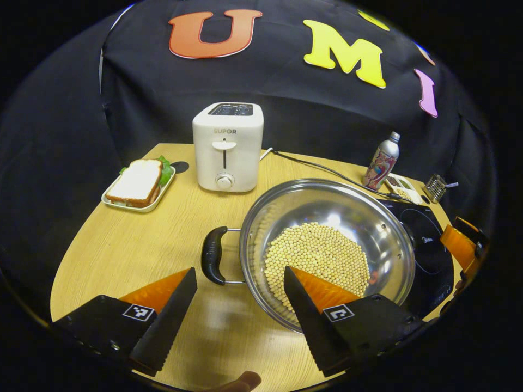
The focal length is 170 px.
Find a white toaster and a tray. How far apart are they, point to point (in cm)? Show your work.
White toaster: at (227, 124), depth ≈ 22.8 cm
Tray: at (150, 207), depth ≈ 25.9 cm
Difference in the image plane ≈ 19.1 cm
Depth difference = 25.9 - 22.8 = 3.1 cm
Distance = √(difference in the image plane² + depth difference²) = √(19.1² + 3.1²) = 19.3 cm
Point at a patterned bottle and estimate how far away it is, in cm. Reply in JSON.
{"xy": [385, 157], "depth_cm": 30.3}
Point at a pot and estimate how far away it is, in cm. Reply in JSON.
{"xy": [305, 200], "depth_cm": 25.9}
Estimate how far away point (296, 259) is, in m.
0.225
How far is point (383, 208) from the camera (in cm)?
21.9
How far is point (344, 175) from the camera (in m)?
0.414
